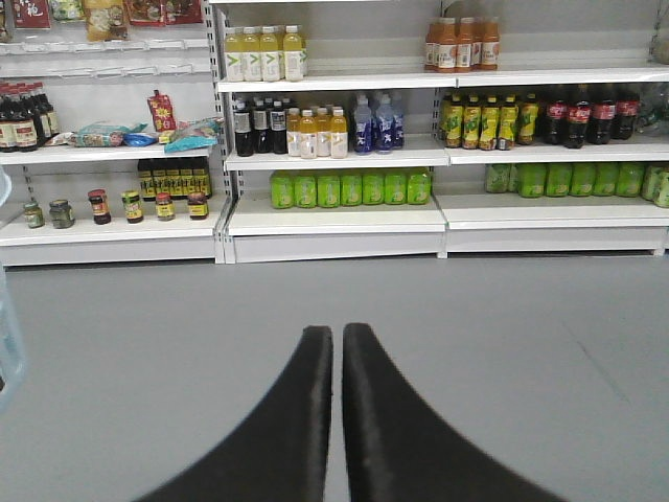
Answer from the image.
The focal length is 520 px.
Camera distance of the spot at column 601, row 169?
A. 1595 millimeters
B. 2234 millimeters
B.

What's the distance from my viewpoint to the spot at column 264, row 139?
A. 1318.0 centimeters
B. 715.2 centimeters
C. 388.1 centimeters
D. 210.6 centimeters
D.

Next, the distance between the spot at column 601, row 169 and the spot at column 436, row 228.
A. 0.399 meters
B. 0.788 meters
B.

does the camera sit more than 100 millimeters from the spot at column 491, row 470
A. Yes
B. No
B.

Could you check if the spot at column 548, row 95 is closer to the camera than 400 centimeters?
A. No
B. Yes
B.

